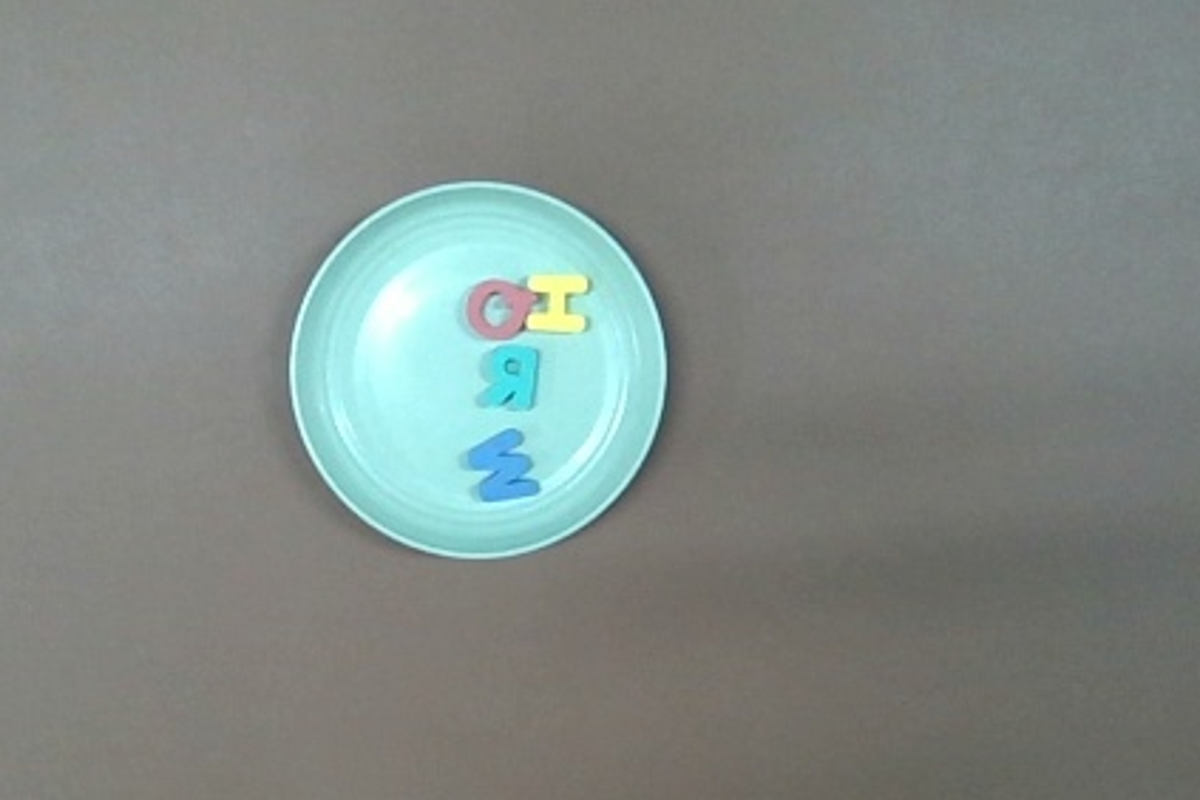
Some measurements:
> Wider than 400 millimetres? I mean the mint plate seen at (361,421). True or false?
False
